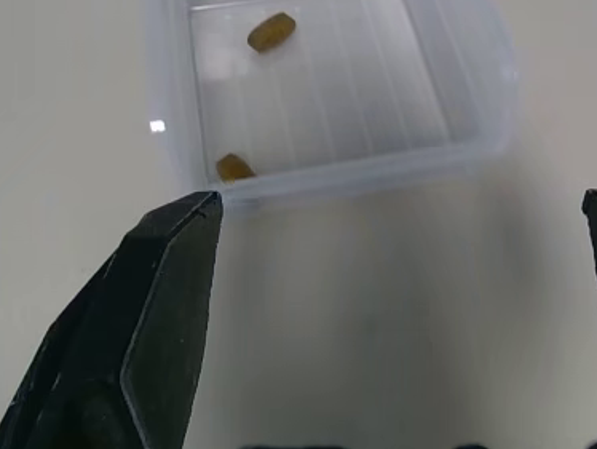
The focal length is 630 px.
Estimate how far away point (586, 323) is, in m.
0.174
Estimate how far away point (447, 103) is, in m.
0.207
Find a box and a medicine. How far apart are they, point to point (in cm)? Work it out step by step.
Box: at (482, 34), depth ≈ 21.4 cm
Medicine: at (270, 32), depth ≈ 21.1 cm
Difference in the image plane ≈ 7.1 cm
Depth difference = 21.4 - 21.1 = 0.3 cm
Total distance = sqrt(difference in the image plane^2 + depth difference^2) = sqrt(7.1^2 + 0.3^2) = 7.1 cm
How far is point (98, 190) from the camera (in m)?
0.186
